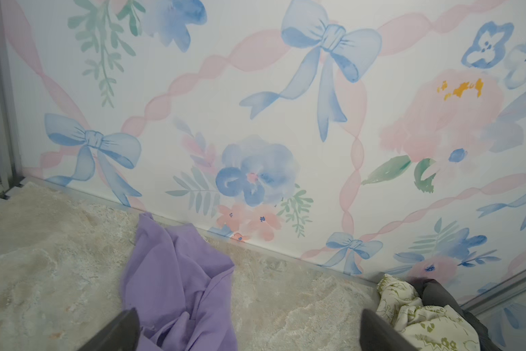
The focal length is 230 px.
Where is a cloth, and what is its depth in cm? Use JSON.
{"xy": [176, 279], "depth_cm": 33.3}
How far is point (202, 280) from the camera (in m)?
0.35
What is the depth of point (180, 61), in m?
0.32
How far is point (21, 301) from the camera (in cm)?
26.6
